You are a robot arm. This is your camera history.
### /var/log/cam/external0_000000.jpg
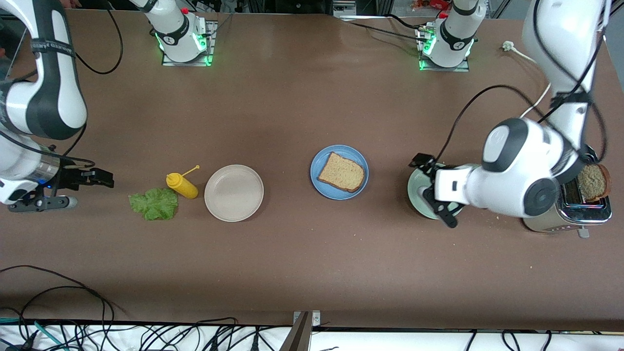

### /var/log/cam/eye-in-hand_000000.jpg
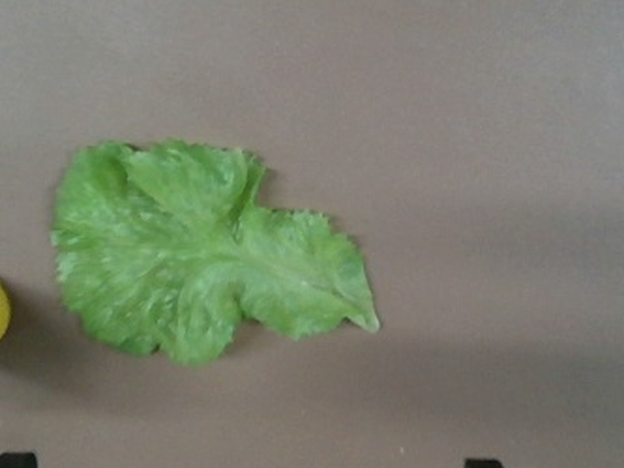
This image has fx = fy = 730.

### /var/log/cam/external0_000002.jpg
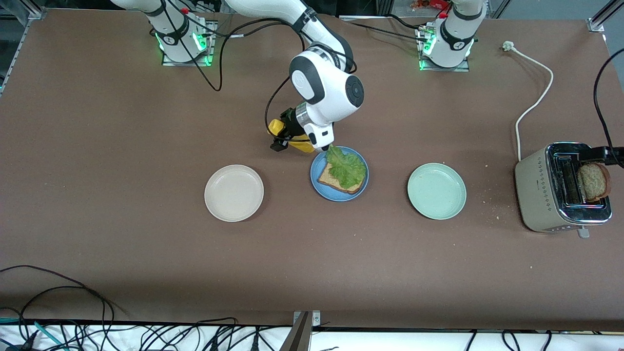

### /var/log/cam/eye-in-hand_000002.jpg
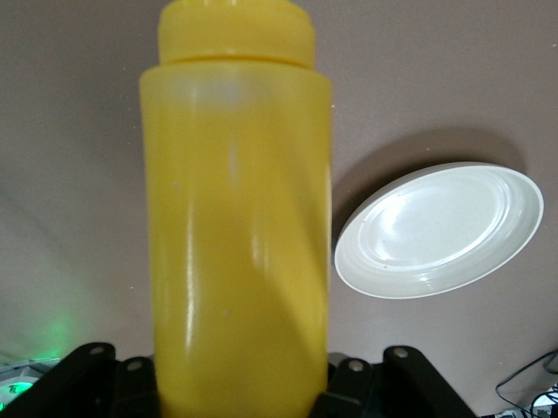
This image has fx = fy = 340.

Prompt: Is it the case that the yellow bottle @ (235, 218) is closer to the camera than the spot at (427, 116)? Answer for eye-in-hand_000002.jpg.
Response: yes

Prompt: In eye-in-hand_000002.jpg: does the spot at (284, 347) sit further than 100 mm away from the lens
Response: no

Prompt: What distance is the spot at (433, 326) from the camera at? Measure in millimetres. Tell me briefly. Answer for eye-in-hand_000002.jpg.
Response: Close to 526 mm.

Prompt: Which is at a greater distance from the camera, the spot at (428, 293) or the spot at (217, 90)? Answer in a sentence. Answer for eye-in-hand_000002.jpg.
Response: The spot at (428, 293) is more distant.

